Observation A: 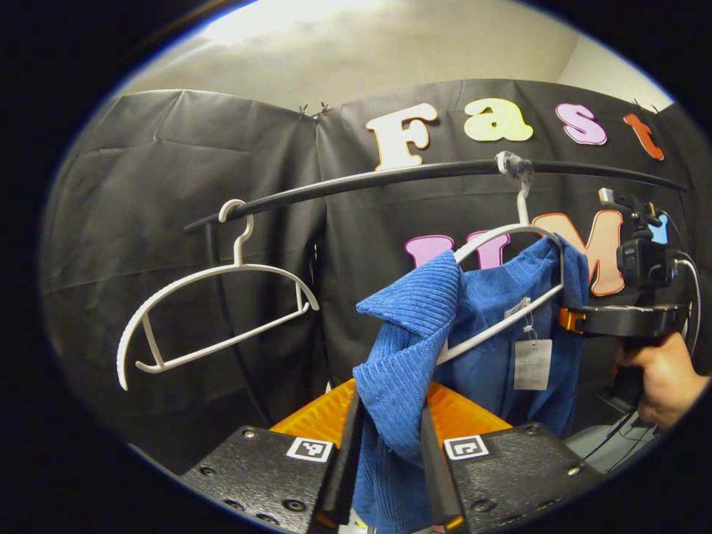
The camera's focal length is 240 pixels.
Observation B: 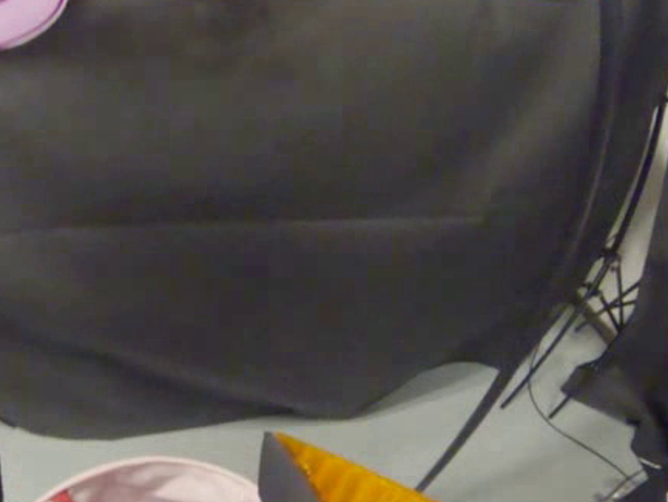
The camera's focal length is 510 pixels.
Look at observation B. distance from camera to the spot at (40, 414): 82 cm
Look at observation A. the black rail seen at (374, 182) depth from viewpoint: 23 cm
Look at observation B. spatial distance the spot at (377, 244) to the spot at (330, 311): 16 cm
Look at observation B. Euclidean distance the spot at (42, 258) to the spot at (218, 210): 27 cm
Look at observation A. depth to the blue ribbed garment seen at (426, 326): 12 cm
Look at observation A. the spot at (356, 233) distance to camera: 77 cm
